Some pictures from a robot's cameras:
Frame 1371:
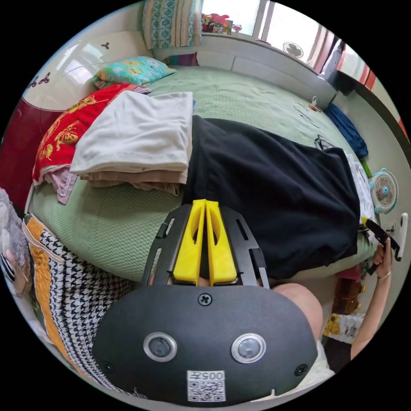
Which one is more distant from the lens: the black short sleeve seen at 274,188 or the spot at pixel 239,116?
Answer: spot at pixel 239,116
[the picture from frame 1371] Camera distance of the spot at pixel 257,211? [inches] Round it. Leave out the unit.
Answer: 10
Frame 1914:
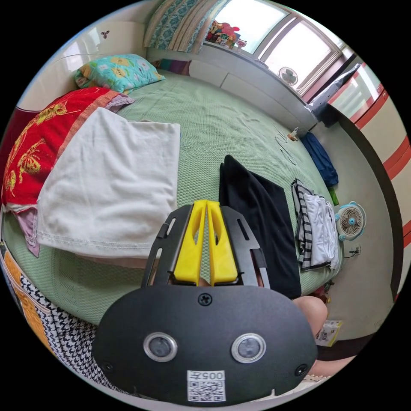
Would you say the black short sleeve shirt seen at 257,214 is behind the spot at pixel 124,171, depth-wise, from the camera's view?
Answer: Yes
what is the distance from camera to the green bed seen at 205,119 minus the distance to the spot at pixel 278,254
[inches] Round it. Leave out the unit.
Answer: 6
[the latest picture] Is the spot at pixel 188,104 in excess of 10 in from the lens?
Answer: Yes
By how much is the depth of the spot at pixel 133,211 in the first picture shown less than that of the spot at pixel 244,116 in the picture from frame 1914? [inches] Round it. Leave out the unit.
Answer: 19
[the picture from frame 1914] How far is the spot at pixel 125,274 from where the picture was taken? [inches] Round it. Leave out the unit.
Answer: 8
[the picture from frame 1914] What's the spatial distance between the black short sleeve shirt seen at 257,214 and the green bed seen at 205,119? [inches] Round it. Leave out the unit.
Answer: 19
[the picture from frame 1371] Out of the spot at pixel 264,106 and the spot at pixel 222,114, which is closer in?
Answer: spot at pixel 222,114
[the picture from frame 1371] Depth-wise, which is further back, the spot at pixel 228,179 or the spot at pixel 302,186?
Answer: spot at pixel 302,186
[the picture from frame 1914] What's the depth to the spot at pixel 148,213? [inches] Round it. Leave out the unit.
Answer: 7
